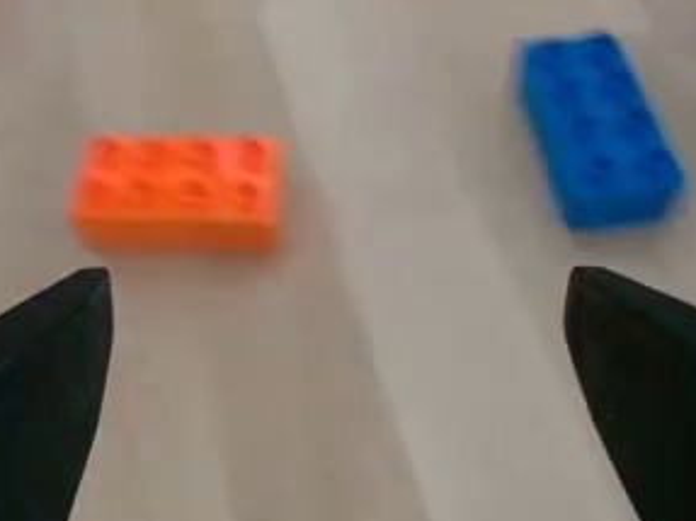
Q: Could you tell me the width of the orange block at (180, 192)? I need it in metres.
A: Best guess: 0.036 metres.
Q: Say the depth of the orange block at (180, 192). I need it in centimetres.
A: That's 23.8 centimetres.
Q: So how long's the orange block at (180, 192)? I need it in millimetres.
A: About 66 millimetres, I think.
